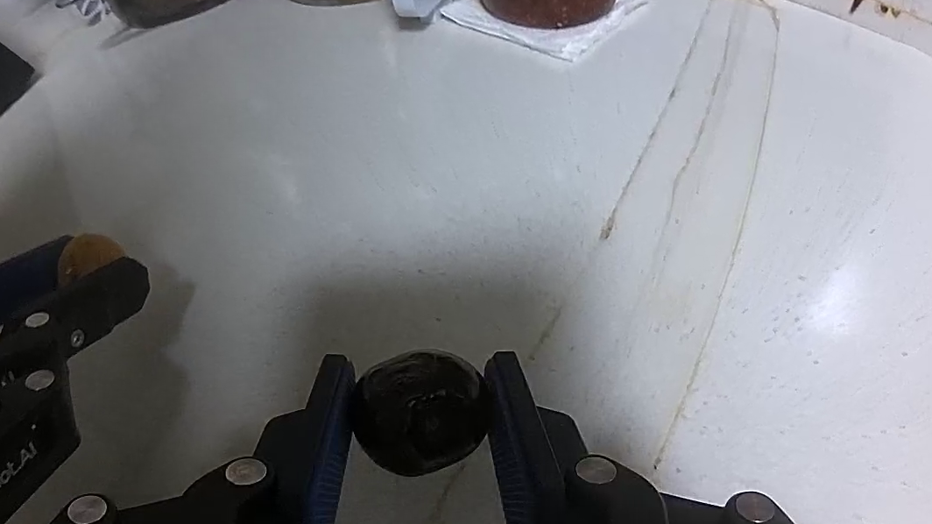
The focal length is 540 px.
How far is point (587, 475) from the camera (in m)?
0.08
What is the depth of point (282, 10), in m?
0.37
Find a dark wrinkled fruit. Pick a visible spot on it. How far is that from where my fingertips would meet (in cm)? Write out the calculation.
Where the fingertips would meet: pixel (422, 375), depth ≈ 12.9 cm
Dark wrinkled fruit: pixel (421, 409), depth ≈ 10.4 cm
Forward = object depth - fingertip depth = 10.4 - 12.9 = -2.5 cm
Right of the fingertips ≈ 0.0 cm
Down from the fingertips ≈ 0.0 cm
Total distance = sqrt(forward^2 + right^2 + down^2) = sqrt((-2.5)^2 + 0.0^2 + 0.0^2) = 2.5 cm
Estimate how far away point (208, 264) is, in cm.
21.2
